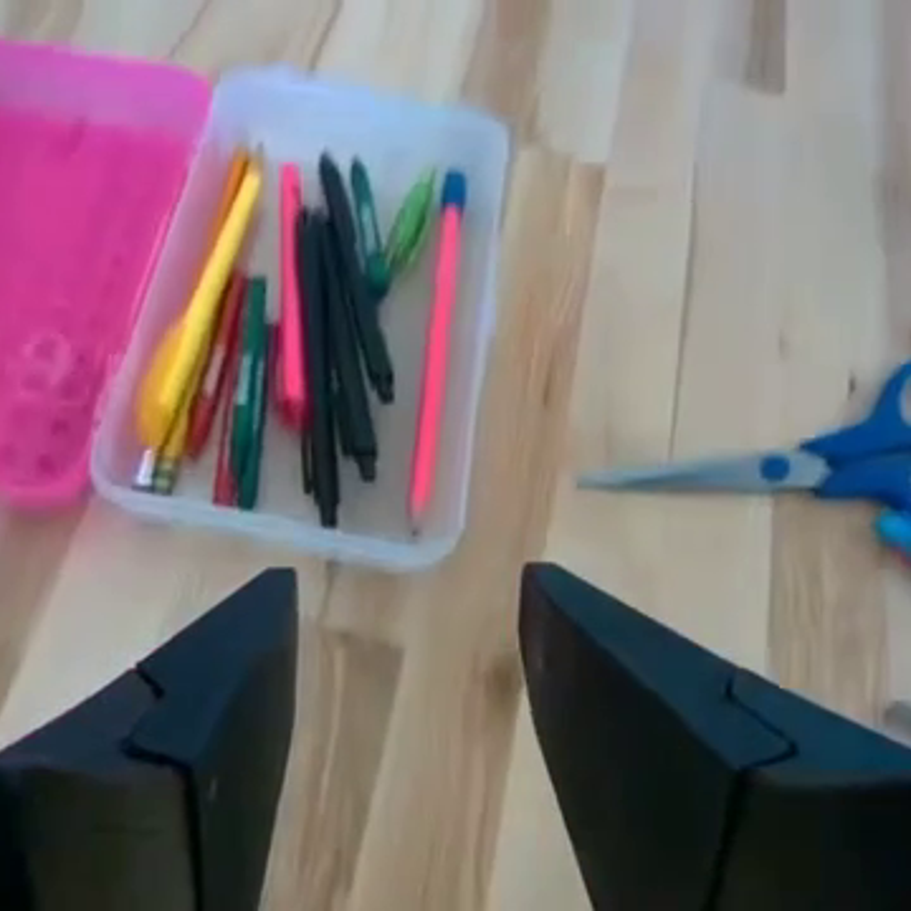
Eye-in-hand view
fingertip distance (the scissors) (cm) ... 30.6
